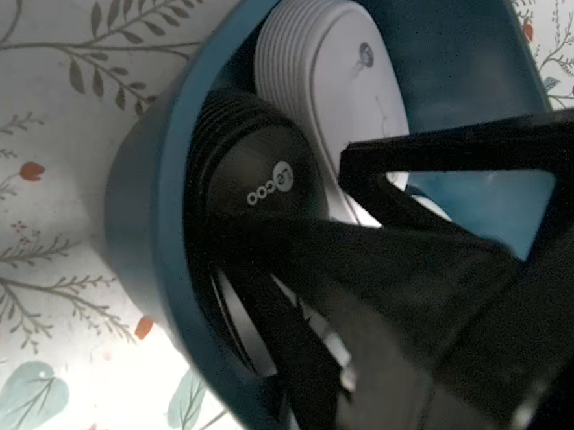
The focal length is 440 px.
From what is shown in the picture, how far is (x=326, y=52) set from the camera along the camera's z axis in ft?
0.490

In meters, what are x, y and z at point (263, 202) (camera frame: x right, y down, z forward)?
(-0.008, -0.003, 0.133)

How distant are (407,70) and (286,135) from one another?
0.308ft

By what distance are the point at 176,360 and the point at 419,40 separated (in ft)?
0.503

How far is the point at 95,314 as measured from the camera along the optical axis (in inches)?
5.15

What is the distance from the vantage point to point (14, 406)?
113mm

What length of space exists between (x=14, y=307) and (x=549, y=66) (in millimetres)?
395

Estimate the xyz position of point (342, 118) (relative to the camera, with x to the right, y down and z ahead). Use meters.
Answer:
(0.017, -0.030, 0.155)

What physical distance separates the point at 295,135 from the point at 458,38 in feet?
0.302

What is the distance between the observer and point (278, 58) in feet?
0.485

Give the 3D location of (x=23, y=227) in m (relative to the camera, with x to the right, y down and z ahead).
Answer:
(-0.078, 0.004, 0.115)

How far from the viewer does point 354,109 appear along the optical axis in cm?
16.0

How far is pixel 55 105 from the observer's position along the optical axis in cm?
12.3

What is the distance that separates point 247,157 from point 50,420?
0.314 ft

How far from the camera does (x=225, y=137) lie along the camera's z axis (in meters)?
0.121

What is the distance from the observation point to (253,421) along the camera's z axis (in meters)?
0.101

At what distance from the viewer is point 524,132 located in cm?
12.0
